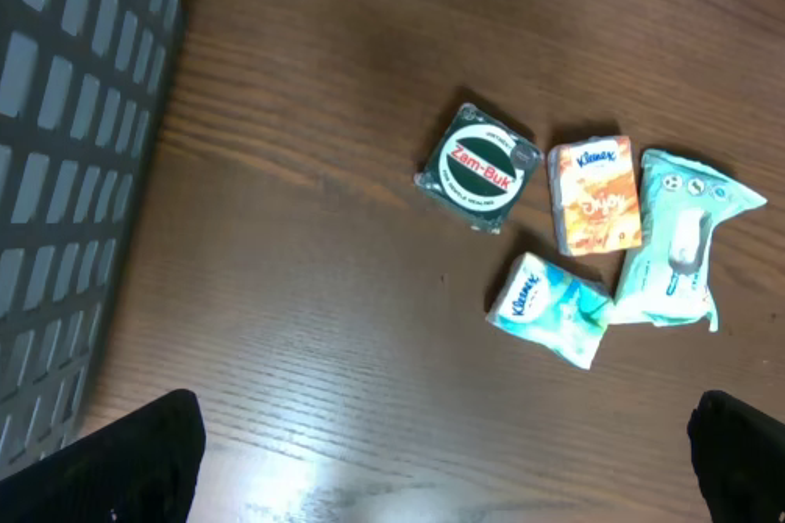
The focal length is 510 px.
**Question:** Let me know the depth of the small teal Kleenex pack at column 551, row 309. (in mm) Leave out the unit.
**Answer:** 322

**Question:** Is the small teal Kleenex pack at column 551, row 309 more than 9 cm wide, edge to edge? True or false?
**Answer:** False.

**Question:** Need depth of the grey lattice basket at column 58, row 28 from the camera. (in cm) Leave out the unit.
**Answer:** 17.6

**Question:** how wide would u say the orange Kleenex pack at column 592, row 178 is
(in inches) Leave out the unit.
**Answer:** 2.2

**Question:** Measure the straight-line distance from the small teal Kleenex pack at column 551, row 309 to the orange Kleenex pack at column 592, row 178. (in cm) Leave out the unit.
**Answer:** 8.9

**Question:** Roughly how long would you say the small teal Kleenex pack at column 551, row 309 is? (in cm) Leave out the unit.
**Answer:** 7.2

